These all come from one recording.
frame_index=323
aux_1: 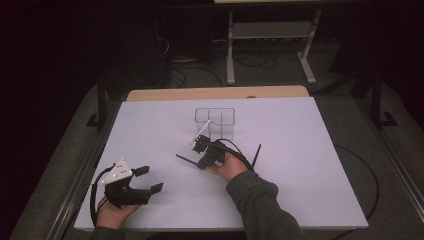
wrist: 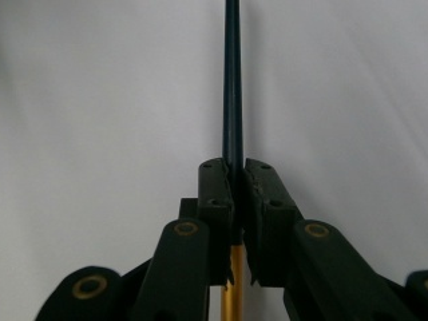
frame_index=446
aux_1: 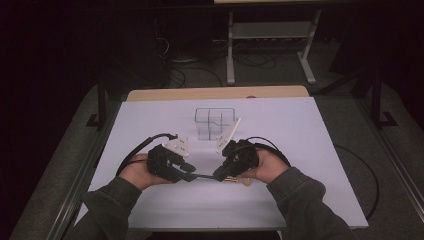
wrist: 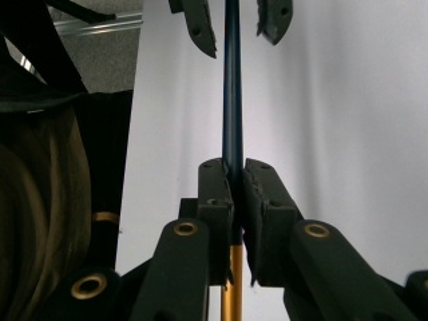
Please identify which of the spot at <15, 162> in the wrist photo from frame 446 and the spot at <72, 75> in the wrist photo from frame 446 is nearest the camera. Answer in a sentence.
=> The closer one is the spot at <15, 162> in the wrist photo from frame 446.
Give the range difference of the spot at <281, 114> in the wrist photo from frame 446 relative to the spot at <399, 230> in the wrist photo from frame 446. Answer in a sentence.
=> The spot at <281, 114> in the wrist photo from frame 446 is 4 cm farther back.
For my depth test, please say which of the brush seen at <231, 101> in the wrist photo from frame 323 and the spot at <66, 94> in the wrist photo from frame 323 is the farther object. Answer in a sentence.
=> The spot at <66, 94> in the wrist photo from frame 323, it's more distant.
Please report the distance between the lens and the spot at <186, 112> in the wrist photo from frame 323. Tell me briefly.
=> Looks like 14 cm.
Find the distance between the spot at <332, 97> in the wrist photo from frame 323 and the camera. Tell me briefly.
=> 13 cm from the camera.
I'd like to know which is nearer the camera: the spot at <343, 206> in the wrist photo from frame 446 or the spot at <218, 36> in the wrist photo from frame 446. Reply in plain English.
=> Closer: the spot at <343, 206> in the wrist photo from frame 446
